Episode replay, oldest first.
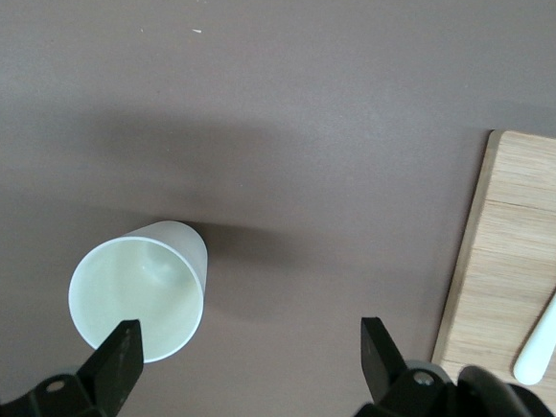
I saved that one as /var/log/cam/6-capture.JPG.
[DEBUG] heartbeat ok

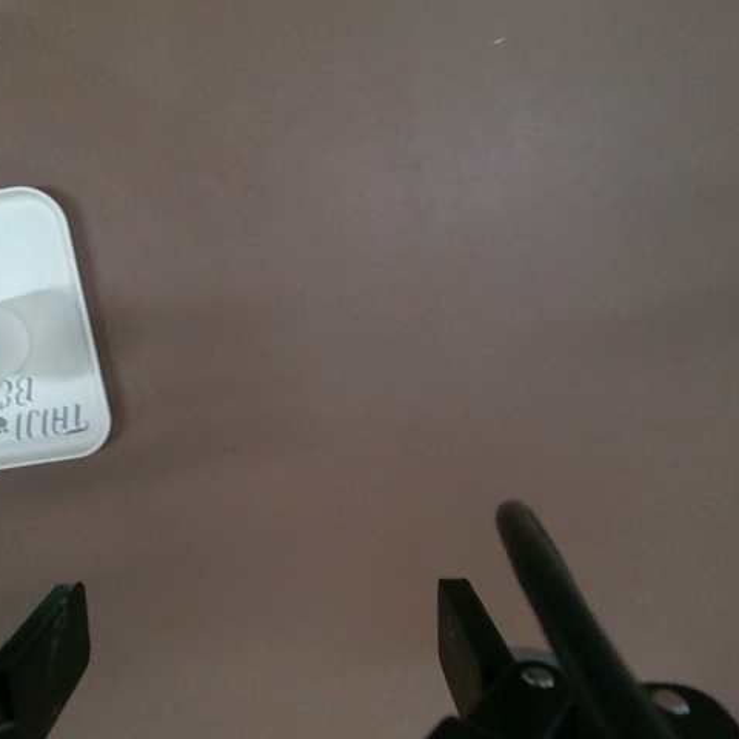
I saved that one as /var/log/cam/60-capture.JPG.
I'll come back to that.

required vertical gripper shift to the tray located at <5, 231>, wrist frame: 0.134 meters up
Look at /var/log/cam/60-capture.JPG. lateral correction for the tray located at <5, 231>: left
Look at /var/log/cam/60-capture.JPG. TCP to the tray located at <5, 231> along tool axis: 0.324 meters
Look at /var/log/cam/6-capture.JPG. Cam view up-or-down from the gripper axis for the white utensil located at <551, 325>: down
